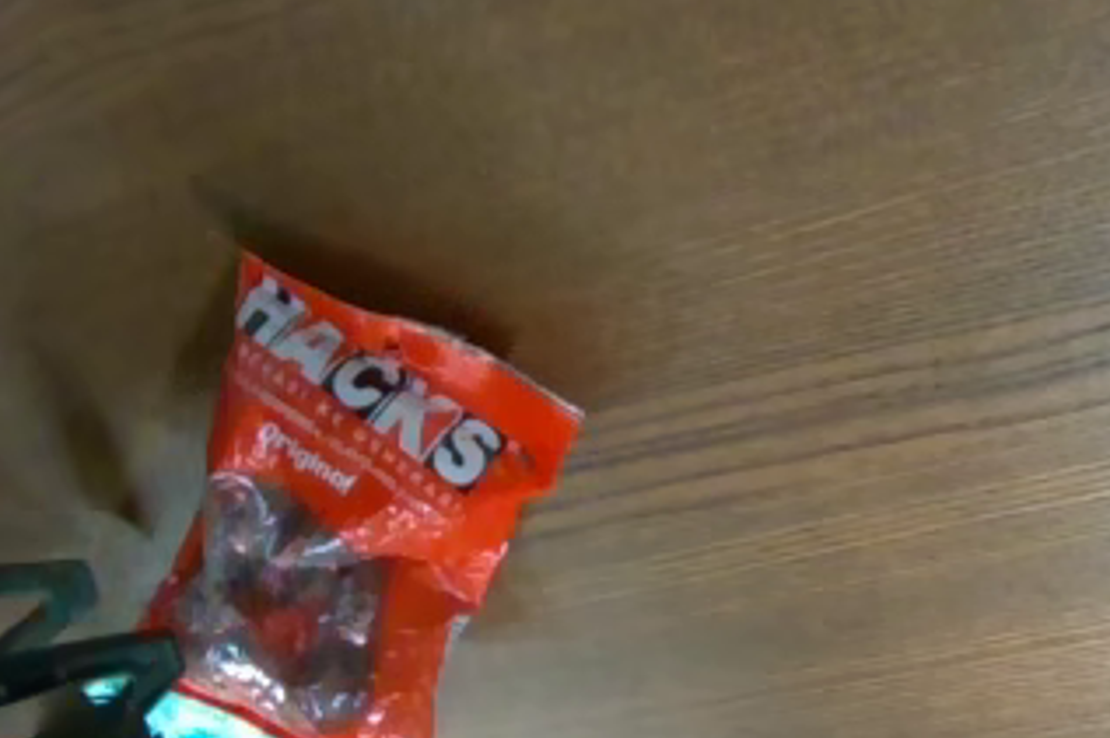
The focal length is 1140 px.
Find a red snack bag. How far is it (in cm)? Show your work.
Position in the image: (386, 449)
Edge pixels: (207, 483), (482, 597)
Size in pixels = √((482 − 207)² + (597 − 483)²) = 298 px
Real size ≈ 8.7 cm
Depth = focal length × real size ÷ size in pixels = 1140 × 8.7 ÷ 298 = 33.3 cm
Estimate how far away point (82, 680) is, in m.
0.294
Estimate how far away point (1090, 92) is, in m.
0.280
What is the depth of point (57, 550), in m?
0.392
